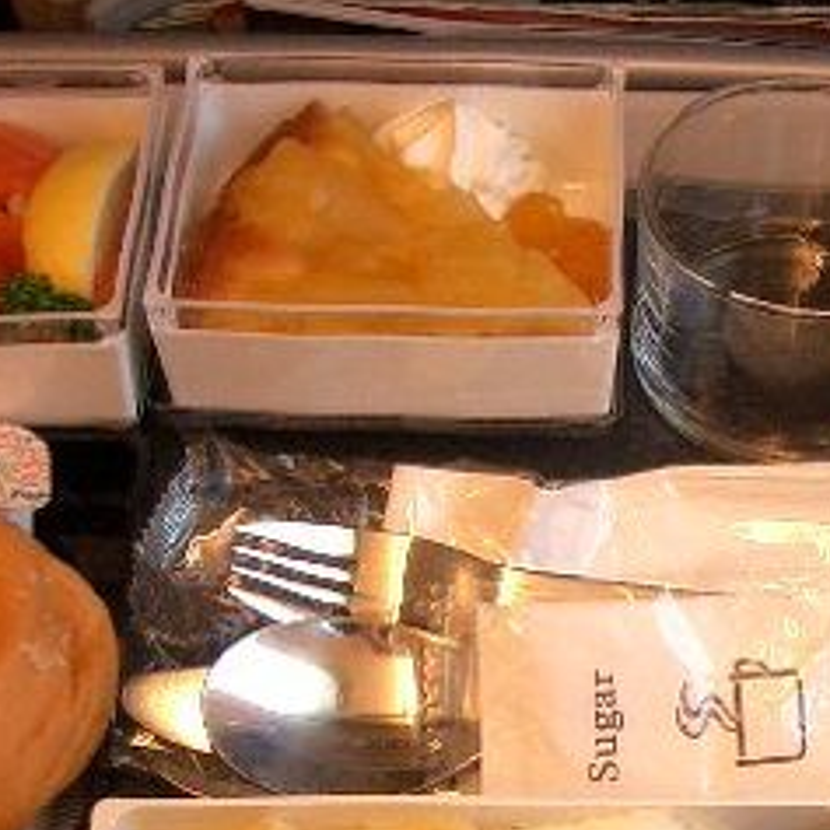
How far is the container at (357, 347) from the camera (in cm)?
50.3
